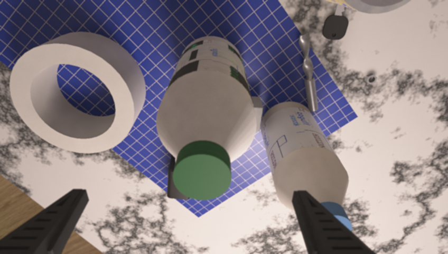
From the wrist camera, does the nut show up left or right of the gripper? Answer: right
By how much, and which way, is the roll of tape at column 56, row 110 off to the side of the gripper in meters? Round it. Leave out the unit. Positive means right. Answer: -0.15
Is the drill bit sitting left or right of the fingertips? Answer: right
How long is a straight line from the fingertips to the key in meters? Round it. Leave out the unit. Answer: 0.23
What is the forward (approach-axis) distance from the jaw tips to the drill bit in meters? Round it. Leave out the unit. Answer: 0.18
